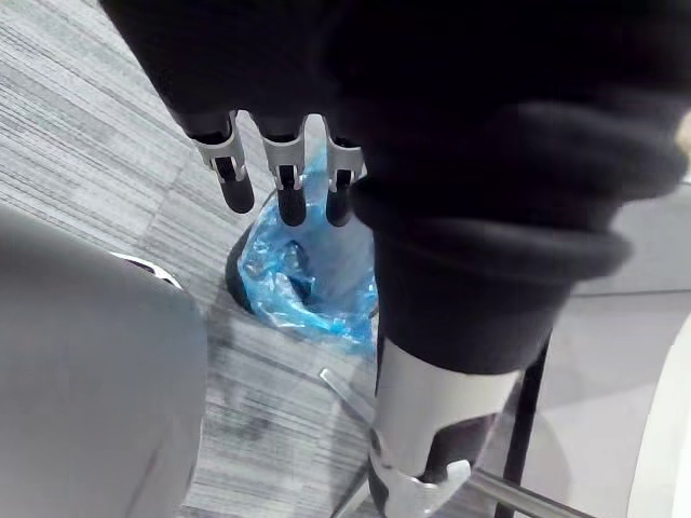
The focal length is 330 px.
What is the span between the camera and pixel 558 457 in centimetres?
86.9

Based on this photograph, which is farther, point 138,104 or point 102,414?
point 138,104

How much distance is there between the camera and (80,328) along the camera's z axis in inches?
4.69

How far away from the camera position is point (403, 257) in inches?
2.44

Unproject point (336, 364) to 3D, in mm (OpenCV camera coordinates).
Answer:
(-37, 203, 694)

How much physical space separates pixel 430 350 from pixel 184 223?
0.575 meters

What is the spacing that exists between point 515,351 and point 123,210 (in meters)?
0.595

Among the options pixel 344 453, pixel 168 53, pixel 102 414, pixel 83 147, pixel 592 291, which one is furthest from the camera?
pixel 592 291

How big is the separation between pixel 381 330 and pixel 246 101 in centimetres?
6.5

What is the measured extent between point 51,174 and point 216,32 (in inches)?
22.63

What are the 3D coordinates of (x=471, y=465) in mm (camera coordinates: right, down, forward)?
(33, 55, 91)

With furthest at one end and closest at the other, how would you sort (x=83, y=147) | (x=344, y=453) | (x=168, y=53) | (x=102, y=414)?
(x=344, y=453), (x=83, y=147), (x=102, y=414), (x=168, y=53)

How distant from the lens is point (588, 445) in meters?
0.828

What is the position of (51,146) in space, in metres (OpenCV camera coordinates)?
(-0.431, -0.174, 0.466)

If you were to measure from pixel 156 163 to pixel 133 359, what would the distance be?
0.505 meters

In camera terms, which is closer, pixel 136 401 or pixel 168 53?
pixel 168 53

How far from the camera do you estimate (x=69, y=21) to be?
0.482 metres

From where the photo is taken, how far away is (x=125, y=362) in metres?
0.131

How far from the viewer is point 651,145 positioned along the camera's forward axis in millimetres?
53

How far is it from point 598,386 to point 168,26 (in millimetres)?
1120

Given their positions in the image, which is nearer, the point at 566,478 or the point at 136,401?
the point at 136,401

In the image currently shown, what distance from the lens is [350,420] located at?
70.3 cm

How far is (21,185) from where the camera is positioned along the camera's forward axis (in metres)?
0.447
